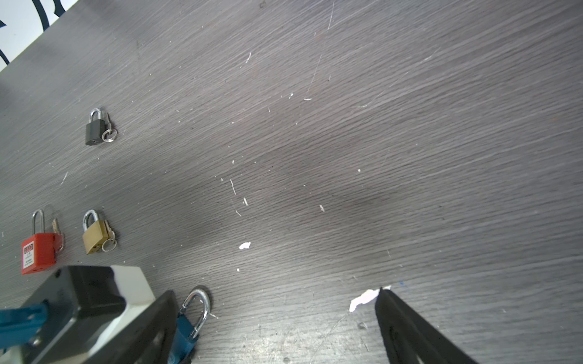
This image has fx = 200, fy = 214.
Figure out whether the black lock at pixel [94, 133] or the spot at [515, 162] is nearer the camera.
spot at [515, 162]

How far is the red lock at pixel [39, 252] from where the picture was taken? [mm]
291

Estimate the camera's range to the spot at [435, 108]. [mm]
158

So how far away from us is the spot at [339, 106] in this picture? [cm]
18.5

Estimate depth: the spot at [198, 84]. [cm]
25.2

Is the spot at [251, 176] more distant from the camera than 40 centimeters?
No.

